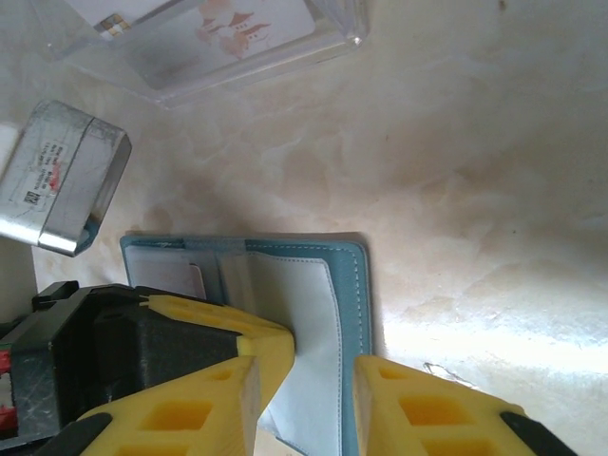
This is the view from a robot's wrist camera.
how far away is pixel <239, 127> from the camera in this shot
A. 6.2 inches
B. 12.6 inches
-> A.
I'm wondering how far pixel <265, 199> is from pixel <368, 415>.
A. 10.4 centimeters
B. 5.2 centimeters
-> A.
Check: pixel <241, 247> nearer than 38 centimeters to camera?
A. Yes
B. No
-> A.
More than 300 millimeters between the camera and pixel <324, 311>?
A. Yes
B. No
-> B.
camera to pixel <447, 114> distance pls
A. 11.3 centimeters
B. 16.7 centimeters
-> A.
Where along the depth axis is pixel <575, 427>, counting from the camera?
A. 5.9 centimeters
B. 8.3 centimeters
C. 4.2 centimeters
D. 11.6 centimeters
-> D.
